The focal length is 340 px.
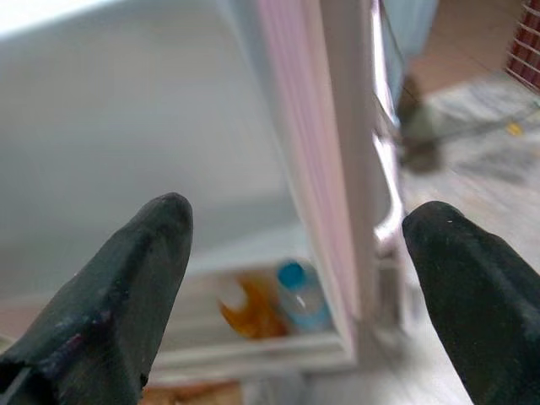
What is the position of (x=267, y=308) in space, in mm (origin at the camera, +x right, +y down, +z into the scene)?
(-4, 152, 472)

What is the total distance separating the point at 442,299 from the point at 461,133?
1094 mm

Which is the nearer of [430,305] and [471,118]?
[430,305]

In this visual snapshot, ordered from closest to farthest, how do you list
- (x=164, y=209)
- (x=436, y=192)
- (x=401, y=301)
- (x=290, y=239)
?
(x=164, y=209)
(x=290, y=239)
(x=401, y=301)
(x=436, y=192)

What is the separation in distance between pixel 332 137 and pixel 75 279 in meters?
0.203

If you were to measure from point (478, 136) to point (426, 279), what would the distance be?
108.9cm

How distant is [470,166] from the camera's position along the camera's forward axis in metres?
0.946

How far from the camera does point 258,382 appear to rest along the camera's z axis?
0.762 metres

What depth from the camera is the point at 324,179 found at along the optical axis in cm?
25.1

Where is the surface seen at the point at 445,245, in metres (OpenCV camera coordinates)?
(0.041, 0.011, 0.080)

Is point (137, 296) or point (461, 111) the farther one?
point (461, 111)

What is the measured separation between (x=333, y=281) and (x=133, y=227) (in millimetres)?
279

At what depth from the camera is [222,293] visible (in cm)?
41.7

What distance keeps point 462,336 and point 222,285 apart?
1.207 ft

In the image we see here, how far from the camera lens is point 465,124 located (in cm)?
103.3

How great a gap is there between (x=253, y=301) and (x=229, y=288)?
4.6cm

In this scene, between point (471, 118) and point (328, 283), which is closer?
point (328, 283)

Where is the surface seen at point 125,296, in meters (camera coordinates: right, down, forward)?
(-0.026, 0.018, 0.061)

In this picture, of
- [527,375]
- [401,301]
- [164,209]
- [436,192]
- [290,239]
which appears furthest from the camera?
[436,192]

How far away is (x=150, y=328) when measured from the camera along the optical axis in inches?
2.84

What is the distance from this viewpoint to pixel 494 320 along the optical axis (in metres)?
0.065

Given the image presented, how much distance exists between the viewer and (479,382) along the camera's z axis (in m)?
0.070

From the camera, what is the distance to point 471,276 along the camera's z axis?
2.80 inches
